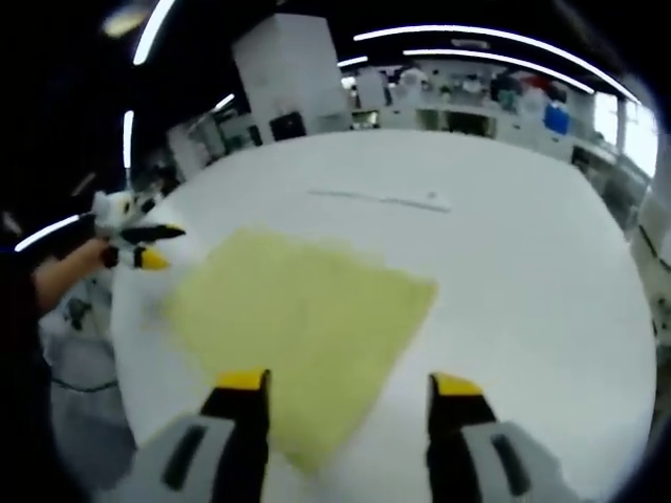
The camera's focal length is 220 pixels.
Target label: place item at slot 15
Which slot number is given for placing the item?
The item should go at slot 15.
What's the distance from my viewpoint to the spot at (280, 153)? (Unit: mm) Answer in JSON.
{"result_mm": 877}
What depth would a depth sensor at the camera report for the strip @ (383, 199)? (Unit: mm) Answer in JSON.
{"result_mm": 369}
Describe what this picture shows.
A wide-angle view shows a yellowish-green cloth spread on a white table, with gripper fingers with yellow tips in front, another gripper at the left, and a cluttered room with strip lights behind.
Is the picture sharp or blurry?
It is rather blurry, with soft edges throughout.
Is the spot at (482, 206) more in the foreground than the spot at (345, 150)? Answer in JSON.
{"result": true}
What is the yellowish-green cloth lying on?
A white table
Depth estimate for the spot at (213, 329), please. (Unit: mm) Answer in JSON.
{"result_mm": 239}
